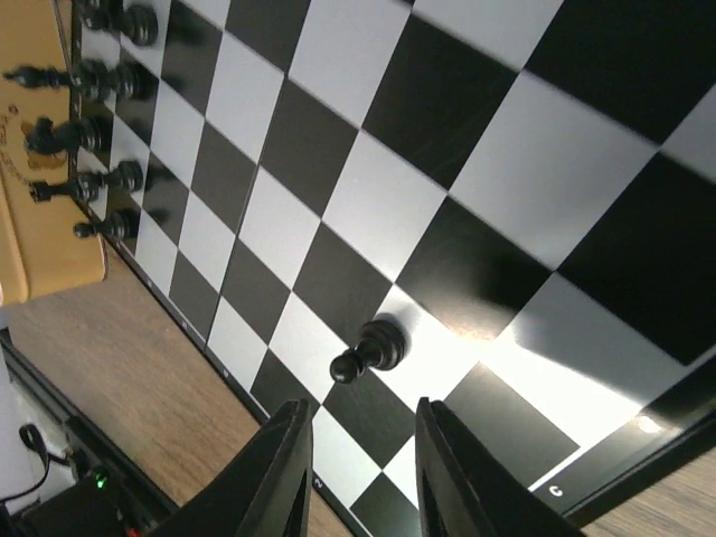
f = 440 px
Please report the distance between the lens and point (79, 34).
20.1 cm
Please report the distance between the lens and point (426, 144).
11.1 cm
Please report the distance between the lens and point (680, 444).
9.3 cm
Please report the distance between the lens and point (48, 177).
25.2 cm
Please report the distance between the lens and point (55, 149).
20.5 cm
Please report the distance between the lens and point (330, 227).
13.7 cm
